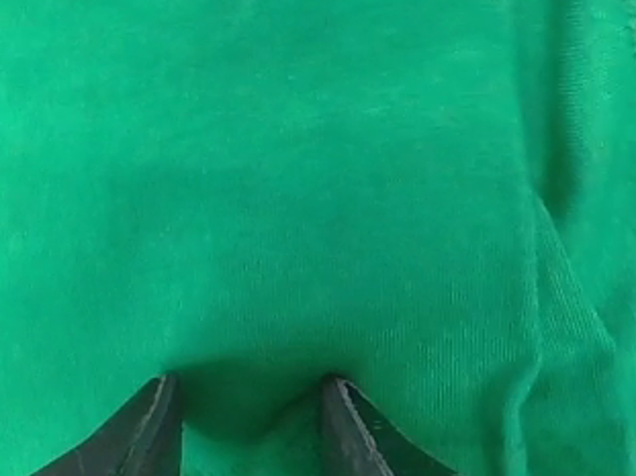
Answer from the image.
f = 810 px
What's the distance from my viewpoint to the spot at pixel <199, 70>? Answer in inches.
4.9 inches.
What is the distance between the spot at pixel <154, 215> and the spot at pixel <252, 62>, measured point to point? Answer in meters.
0.029 meters.
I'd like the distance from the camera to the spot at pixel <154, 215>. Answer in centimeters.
13.2 centimeters.
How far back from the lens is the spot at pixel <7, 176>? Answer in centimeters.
13.2 centimeters.
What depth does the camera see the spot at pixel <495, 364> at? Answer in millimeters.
135 millimeters.
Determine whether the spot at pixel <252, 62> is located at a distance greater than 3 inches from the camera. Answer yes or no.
Yes.
